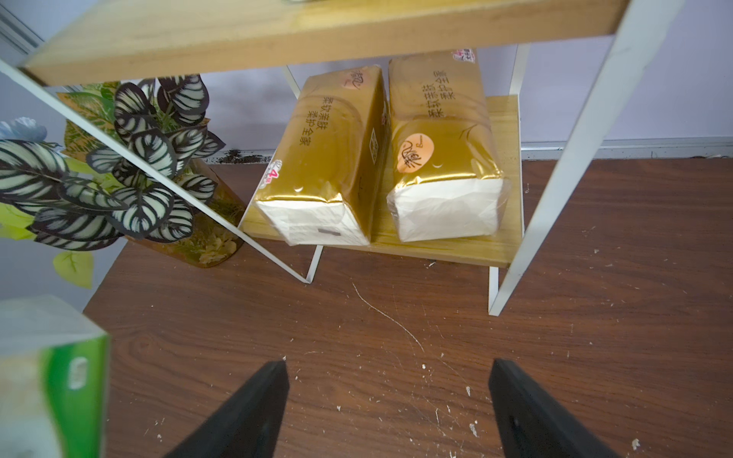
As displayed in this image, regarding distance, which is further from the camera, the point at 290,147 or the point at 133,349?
the point at 133,349

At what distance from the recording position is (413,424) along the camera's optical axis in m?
0.311

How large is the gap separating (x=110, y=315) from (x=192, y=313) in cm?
19.0

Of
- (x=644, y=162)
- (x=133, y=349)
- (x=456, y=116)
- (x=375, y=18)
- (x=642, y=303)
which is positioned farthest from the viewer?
(x=133, y=349)

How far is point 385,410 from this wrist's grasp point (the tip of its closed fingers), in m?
0.281

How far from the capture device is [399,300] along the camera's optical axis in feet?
1.268

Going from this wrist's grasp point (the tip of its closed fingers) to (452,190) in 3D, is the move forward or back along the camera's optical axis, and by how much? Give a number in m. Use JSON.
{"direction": "forward", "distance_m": 0.080}

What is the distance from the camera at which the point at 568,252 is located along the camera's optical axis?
368 mm

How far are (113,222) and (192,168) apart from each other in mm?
100

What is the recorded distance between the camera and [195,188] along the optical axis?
1.070ft

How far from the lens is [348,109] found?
22.0 centimetres

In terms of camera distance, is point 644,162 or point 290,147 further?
point 644,162

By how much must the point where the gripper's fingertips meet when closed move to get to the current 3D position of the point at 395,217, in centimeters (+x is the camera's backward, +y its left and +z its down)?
(-10.7, -1.3, -6.0)

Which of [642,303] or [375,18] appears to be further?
[642,303]

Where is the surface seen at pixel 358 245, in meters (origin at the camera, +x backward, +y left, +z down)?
(-0.249, 0.019, 0.014)

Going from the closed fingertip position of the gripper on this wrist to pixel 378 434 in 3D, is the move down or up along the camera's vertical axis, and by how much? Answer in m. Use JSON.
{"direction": "down", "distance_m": 0.183}

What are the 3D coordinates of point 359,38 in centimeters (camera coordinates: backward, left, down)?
(-9.4, 0.7, -6.5)

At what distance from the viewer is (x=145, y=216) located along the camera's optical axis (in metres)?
0.254

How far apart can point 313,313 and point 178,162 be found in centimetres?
25.9

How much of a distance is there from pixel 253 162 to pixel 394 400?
56.7cm

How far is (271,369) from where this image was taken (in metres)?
0.084

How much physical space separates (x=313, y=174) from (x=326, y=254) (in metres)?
0.278

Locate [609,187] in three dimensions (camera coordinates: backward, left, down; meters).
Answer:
(-0.398, -0.358, -0.062)

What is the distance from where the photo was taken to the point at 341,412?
33.3cm

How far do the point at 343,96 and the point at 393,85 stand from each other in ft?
0.148

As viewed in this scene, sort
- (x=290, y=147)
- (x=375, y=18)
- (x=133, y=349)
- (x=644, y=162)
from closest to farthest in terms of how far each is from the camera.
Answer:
(x=375, y=18), (x=290, y=147), (x=644, y=162), (x=133, y=349)

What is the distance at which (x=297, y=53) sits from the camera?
0.102 meters
